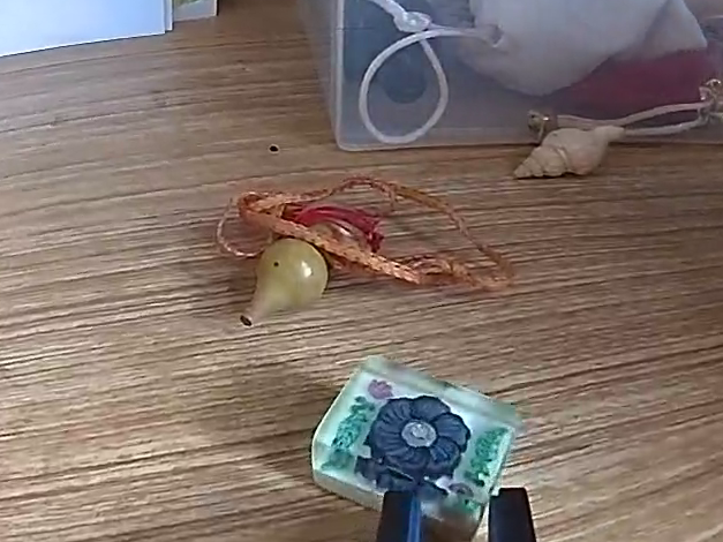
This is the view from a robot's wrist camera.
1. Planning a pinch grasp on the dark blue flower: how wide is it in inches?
0.7
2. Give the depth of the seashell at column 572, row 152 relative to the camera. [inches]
8.7
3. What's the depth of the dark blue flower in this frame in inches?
5.0
